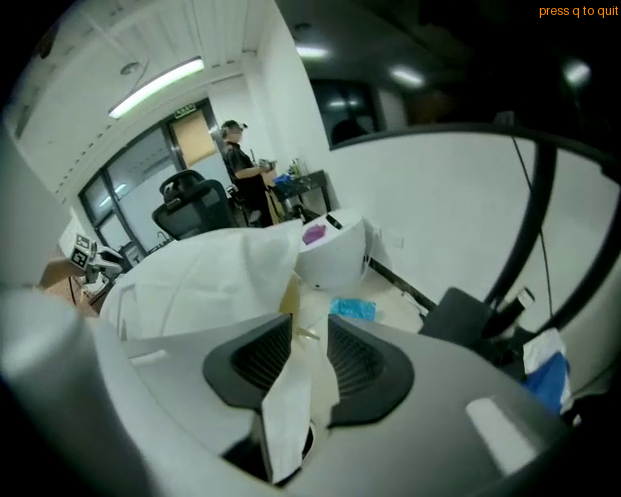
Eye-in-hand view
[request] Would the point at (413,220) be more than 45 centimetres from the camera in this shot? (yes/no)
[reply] Yes
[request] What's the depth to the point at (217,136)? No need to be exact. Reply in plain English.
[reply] About 192 centimetres from the camera.
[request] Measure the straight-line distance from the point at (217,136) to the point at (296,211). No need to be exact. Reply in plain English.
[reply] I get 212 centimetres.
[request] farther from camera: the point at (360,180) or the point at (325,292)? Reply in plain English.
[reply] It's the point at (325,292).
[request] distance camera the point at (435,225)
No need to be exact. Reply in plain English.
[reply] About 58 centimetres from the camera.
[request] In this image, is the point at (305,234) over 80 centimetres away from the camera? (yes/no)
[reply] Yes
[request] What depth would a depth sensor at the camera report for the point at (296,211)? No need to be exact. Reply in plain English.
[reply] Looks like 156 centimetres.
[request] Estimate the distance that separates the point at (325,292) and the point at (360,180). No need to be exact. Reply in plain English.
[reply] The distance is about 91 centimetres.
